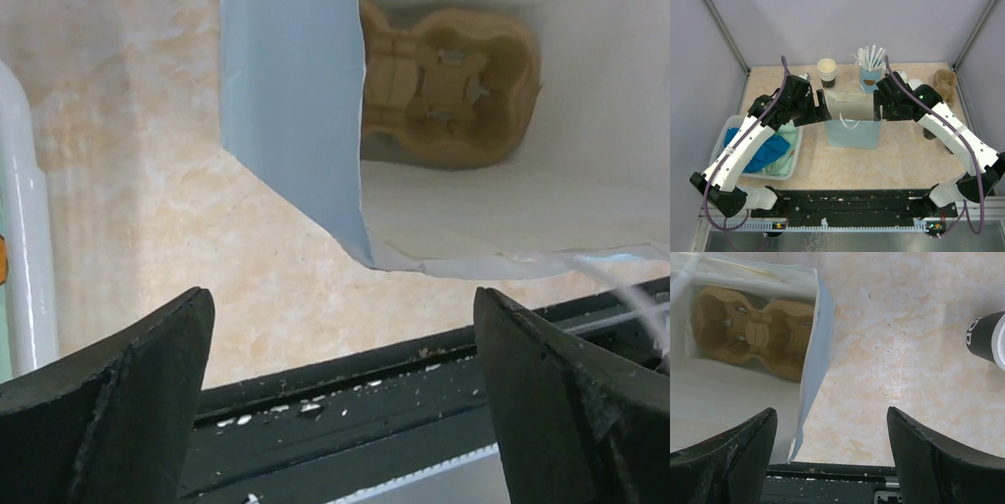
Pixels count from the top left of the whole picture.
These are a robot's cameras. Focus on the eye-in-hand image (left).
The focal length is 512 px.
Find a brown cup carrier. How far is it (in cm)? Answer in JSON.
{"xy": [447, 79], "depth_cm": 39.1}
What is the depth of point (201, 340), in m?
0.136
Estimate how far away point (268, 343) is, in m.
0.436
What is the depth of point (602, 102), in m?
0.325
